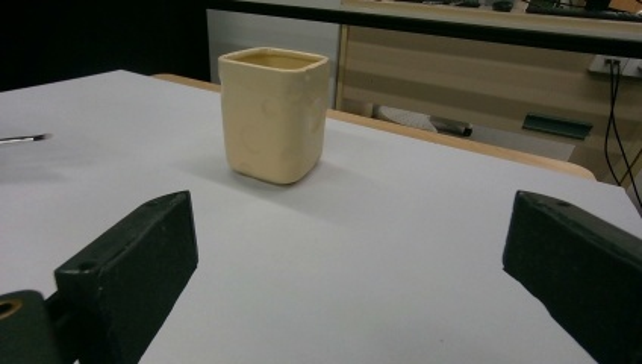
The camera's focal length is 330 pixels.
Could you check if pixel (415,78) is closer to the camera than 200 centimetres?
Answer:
Yep
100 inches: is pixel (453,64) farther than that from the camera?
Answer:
Nope
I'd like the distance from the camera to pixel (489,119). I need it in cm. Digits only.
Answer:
135.2
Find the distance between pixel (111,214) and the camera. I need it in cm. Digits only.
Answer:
26.2
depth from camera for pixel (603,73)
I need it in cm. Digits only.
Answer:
109.2
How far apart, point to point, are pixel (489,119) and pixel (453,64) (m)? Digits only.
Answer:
0.271
